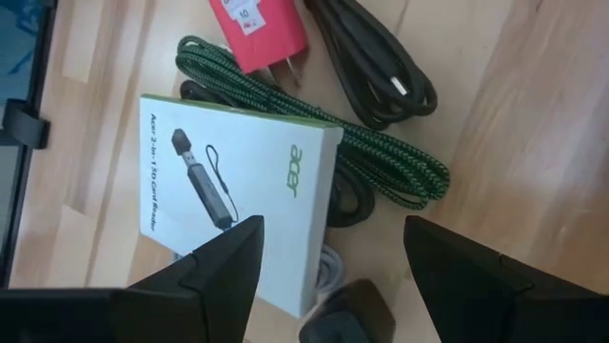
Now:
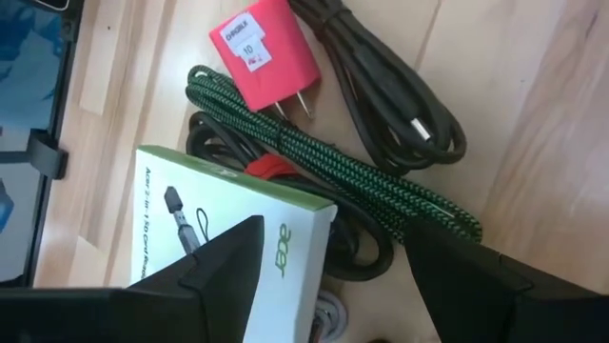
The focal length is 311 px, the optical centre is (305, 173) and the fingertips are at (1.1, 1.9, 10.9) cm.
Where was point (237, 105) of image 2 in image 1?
[228, 71]
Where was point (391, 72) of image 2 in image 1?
[372, 35]
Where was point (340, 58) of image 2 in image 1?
[327, 23]
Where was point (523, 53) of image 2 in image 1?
[486, 23]
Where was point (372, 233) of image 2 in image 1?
[352, 184]
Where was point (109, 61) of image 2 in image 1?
[94, 29]
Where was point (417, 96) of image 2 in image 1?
[395, 57]
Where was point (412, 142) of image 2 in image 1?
[392, 96]
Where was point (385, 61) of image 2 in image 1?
[367, 25]
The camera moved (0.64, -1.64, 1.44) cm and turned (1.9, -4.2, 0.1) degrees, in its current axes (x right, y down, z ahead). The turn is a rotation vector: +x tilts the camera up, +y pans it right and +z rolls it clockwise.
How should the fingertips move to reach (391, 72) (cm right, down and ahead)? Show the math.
In image 1: (372, 35)
Lens distortion: small
With the camera's turn undone = (372, 35) rotated by (-1.9, 4.2, -0.1) degrees = (395, 45)
Shift in y = 45 - 72 = -27 px
Pixels from centre = 45 - 173 = -128 px
Depth = (focal length * move down - pixels from centre * move ahead) / shift = (311 * (-1.64) - (-128) * 1.44) / (-27) = (-510.04 - (-184.32)) / (-27) = -325.72 / (-27) = 12.1 cm
Right of the camera = (x - centre x) * depth / focal length = (391 - 305) * 12.1 / 311 = 3.3 cm
Down from the camera = (y - centre y) * depth / focal length = (72 - 173) * 12.1 / 311 = -3.9 cm
From the fingertips = (right, down, depth) - fingertips = (3.3, -3.9, 12.1) - (1.1, 1.9, 10.9) = (2.2, -5.8, 1.2) cm
If I closed now, would that point be between the fingertips? no
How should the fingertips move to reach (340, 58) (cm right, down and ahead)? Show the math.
In image 1: (327, 23)
Lens distortion: small
With the camera's turn undone = (327, 23) rotated by (-1.9, 4.2, -0.1) degrees = (349, 34)
Shift in y = 34 - 58 = -24 px
Pixels from centre = 34 - 173 = -139 px
Depth = (focal length * move down - pixels from centre * move ahead) / shift = (311 * (-1.64) - (-139) * 1.44) / (-24) = (-510.04 - (-200.16)) / (-24) = -309.88 / (-24) = 12.9 cm
Right of the camera = (x - centre x) * depth / focal length = (340 - 305) * 12.9 / 311 = 1.5 cm
Down from the camera = (y - centre y) * depth / focal length = (58 - 173) * 12.9 / 311 = -4.8 cm
From the fingertips = (right, down, depth) - fingertips = (1.5, -4.8, 12.9) - (1.1, 1.9, 10.9) = (0.4, -6.7, 2.0) cm
If I closed now, would that point be between the fingertips? no
